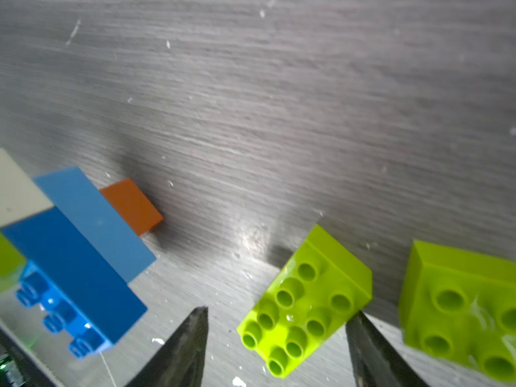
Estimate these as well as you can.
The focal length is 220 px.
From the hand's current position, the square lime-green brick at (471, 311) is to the right.
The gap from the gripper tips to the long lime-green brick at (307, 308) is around 8 millimeters.
